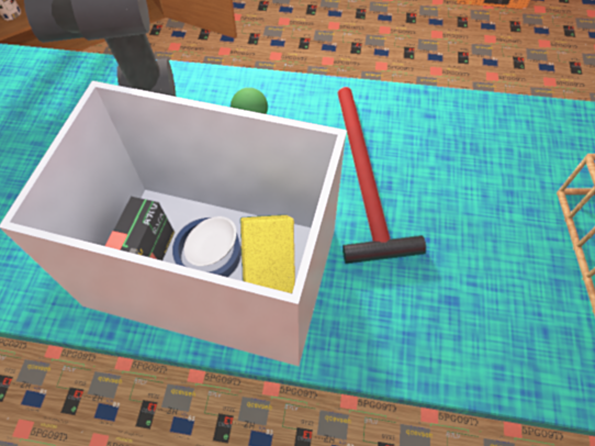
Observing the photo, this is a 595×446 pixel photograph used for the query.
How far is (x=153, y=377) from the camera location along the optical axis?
4.414ft

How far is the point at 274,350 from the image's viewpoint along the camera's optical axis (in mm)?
600

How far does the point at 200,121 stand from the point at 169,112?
38mm

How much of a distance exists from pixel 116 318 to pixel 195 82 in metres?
0.430

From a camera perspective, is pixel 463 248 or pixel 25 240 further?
pixel 463 248

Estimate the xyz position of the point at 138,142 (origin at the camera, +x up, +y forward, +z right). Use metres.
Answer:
(0.105, 0.649, -0.207)

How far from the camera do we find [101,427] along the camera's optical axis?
1.283 metres

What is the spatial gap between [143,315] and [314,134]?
31.0 centimetres

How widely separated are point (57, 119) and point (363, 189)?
526 millimetres

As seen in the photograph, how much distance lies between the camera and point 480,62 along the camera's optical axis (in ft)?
6.286

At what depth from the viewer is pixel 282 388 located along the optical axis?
133.1cm

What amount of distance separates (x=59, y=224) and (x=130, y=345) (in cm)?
18.3

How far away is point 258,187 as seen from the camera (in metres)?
0.667

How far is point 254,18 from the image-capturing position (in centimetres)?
205.3

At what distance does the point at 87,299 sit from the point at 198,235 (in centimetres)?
16.5

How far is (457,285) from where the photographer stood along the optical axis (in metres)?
0.685

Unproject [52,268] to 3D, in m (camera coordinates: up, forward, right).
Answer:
(-0.051, 0.555, -0.274)

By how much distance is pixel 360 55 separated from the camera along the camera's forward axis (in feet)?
6.364

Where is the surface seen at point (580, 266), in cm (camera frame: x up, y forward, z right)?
(-5.8, 69.1, 38.0)
